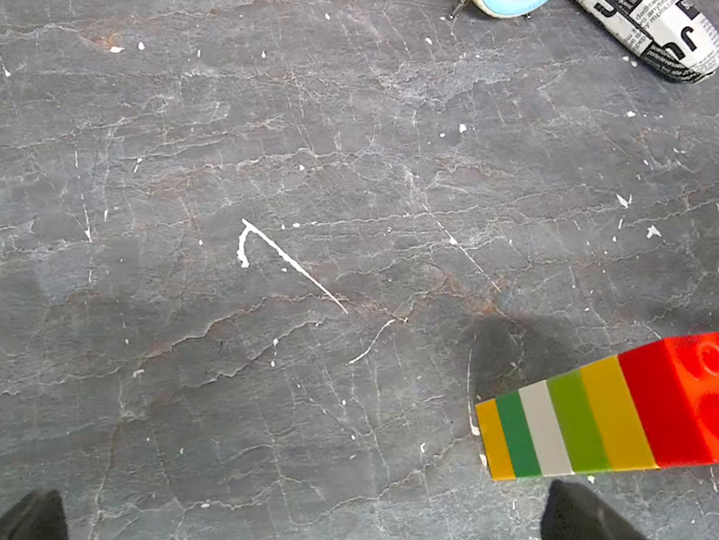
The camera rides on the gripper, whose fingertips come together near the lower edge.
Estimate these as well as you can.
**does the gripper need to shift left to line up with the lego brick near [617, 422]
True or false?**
False.

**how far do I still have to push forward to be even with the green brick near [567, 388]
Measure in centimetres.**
The green brick near [567, 388] is 7.6 centimetres ahead.

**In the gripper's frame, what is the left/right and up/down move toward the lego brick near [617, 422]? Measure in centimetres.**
To line the gripper up with the lego brick near [617, 422] in its own frame, it should move 10.0 centimetres right and 3.3 centimetres down.

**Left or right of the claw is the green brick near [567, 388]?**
Confirmed: right.

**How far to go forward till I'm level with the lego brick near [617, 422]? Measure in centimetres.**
5.6 centimetres more.

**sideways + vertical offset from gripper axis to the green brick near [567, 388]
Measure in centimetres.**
The gripper should go 9.5 centimetres right and 3.8 centimetres down.

